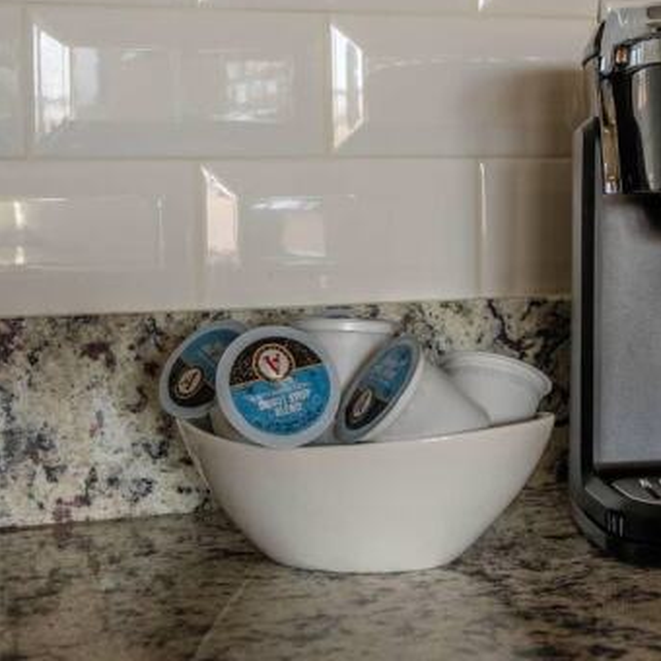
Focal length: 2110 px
lens-to-blue pod lid located at 277,387 distance: 86.1 centimetres
the k-cup pod located at 403,399 measured width: 4.2 centimetres
the k-cup pod located at 403,399 real-world length: 5.9 centimetres
the blue pod lid located at 277,387 grip opening: 5.2 centimetres
the k-cup pod located at 403,399 camera distance: 85.6 centimetres
